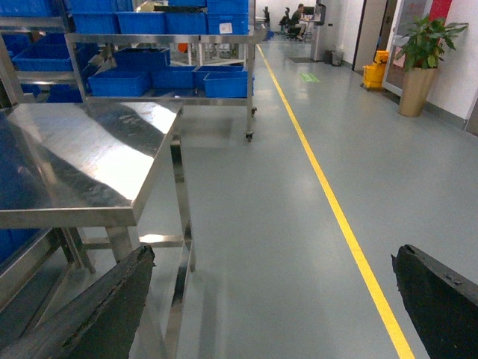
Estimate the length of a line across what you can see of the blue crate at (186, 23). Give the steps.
Real size ≈ 32.3 cm
Opposite edges: (166, 23), (206, 23)
Apparent size = 206 − 166 = 40 px
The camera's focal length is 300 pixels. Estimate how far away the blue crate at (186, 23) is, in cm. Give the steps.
Depth = focal length × real size / apparent size = 300 × 32.3 / 40 = 242.2 cm
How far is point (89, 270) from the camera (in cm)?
137.6
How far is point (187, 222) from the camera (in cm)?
127.3
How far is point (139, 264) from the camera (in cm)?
8.7
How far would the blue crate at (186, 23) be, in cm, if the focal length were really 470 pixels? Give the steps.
Depth = focal length × real size / apparent size = 470 × 32.3 / 40 = 379.5 cm
